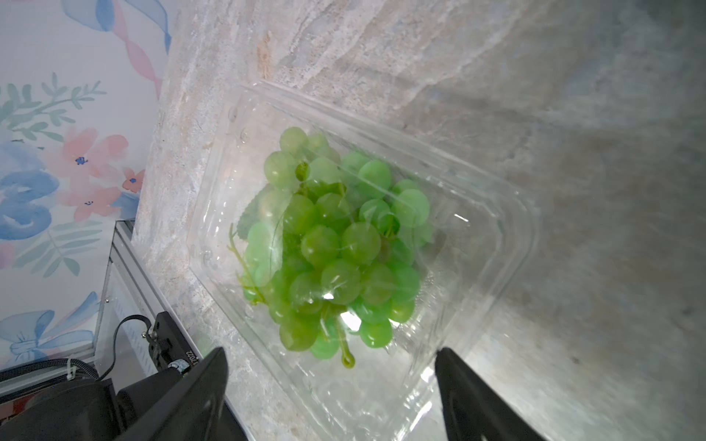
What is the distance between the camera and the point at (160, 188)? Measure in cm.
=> 32.6 centimetres
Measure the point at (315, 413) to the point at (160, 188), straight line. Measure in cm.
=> 31.0 centimetres
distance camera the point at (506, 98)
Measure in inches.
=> 4.8 inches
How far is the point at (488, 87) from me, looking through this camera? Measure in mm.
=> 127 millimetres
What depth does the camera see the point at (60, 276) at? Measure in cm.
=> 44.6 centimetres
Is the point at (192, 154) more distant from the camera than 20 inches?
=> No
